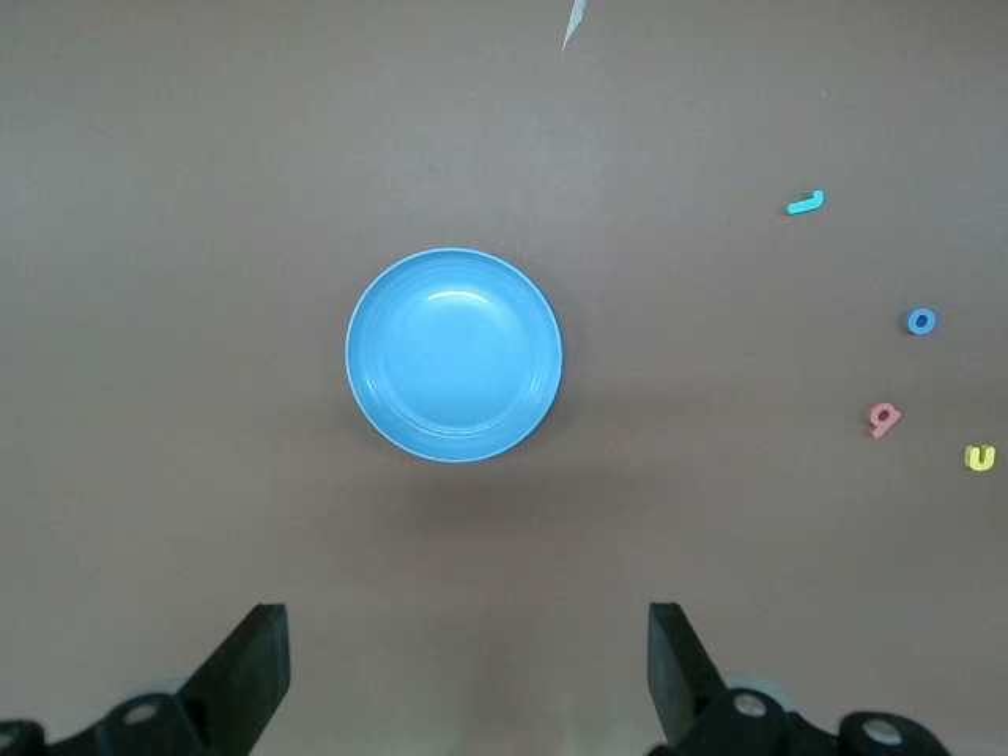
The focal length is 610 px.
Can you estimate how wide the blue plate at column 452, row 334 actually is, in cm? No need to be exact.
20 centimetres
